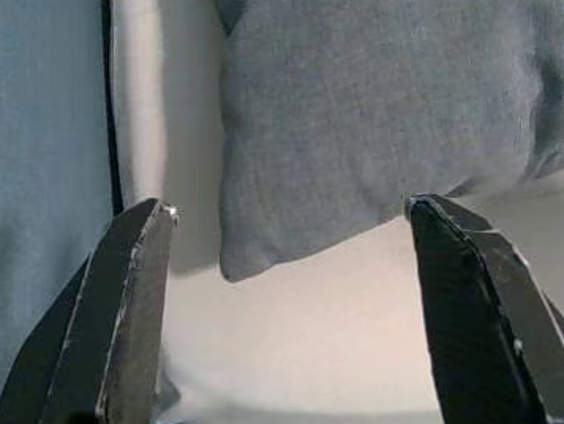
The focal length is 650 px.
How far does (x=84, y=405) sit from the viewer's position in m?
0.071

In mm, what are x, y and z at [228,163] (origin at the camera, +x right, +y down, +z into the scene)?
(-24, -22, 286)

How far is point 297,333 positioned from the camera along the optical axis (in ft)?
1.097

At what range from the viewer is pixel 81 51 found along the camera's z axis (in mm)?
337

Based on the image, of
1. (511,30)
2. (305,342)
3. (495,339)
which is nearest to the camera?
(495,339)

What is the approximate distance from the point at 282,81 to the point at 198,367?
16.2 cm

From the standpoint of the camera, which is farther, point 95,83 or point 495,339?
point 95,83

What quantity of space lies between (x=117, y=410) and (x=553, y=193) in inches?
12.10

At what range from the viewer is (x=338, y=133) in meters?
0.262

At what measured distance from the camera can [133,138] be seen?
0.372 m

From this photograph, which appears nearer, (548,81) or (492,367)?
(492,367)

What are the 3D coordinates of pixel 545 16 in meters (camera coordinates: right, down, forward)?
(0.100, -0.074, 0.242)

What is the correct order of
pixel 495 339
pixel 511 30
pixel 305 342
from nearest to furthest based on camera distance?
pixel 495 339, pixel 511 30, pixel 305 342

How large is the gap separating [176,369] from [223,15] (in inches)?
7.31

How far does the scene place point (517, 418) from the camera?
75mm

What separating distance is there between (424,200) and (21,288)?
0.175m

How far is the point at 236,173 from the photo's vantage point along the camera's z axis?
0.923 feet

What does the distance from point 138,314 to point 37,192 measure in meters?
0.190

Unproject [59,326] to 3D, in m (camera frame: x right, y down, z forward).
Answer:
(-0.028, 0.014, 0.080)

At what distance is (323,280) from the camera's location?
1.099 ft

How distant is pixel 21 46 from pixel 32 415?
0.219 metres

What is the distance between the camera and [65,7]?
12.48 inches

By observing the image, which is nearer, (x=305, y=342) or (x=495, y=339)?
(x=495, y=339)
